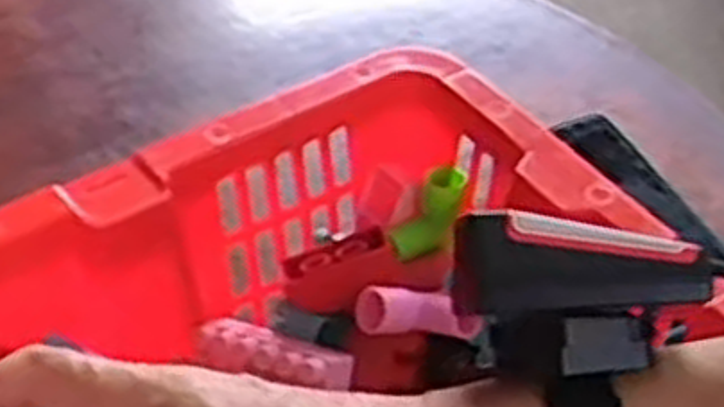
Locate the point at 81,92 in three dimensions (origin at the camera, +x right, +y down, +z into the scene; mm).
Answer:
(-163, -65, 775)

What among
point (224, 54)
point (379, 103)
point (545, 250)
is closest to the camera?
point (545, 250)

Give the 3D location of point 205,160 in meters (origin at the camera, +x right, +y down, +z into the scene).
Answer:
(-0.062, -0.017, 0.519)

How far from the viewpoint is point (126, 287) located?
0.513 meters

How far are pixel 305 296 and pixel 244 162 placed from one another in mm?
61

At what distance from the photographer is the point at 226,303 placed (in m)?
0.563

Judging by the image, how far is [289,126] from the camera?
54.4cm

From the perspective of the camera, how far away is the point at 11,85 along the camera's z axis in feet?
2.571

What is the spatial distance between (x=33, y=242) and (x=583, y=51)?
1.417 ft

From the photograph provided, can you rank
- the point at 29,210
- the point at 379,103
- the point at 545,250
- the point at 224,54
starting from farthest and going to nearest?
the point at 224,54, the point at 379,103, the point at 29,210, the point at 545,250

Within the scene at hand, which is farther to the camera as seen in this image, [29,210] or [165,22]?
[165,22]

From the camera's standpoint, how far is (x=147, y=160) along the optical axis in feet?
1.696

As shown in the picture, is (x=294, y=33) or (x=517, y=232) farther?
(x=294, y=33)

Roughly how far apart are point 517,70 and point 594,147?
0.092 metres

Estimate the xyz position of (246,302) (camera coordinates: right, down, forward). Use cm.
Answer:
(-5.0, 4.3, 56.6)

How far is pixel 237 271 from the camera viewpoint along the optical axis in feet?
1.864

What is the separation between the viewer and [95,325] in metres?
0.519

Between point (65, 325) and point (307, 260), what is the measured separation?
100 millimetres

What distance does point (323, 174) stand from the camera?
564mm

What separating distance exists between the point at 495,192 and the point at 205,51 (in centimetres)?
34.3

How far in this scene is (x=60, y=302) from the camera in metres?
0.510

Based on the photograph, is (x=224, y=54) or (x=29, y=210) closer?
(x=29, y=210)
